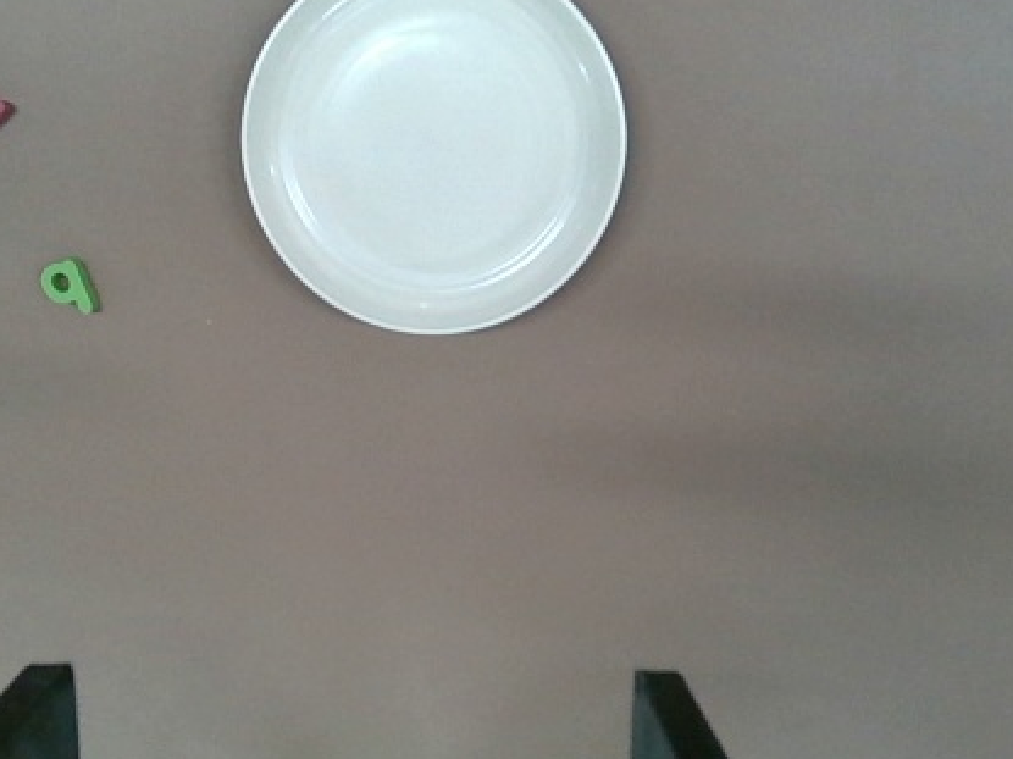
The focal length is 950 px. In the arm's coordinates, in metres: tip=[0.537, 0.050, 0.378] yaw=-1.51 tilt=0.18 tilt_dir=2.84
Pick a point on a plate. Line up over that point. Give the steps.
Plate: pixel (433, 137)
Where the gripper would land: (443, 262)
Gap right in the picture ≈ -0.005 m
Gap up in the picture ≈ 0.067 m
Picture right, in the arm's axes = (cos(yaw), sin(yaw)) = (cos(-1.51), sin(-1.51)) = (0.061, -0.998)
Picture up, in the arm's axes = (-sin(yaw), cos(yaw)) = (0.998, 0.061)
Move = gap right · picture right + gap up · picture up = -0.005 · (0.061, -0.998) + 0.067 · (0.998, 0.061) = (0.067, 0.009) m
Target = tip + move = (0.537, 0.050) + (0.067, 0.009) = (0.604, 0.059) m
Distance to move = √(0.067² + 0.009²) = 0.068 m
Lined up to begin with (within 0.02 m)? 0.068 ≥ 0.02, so no
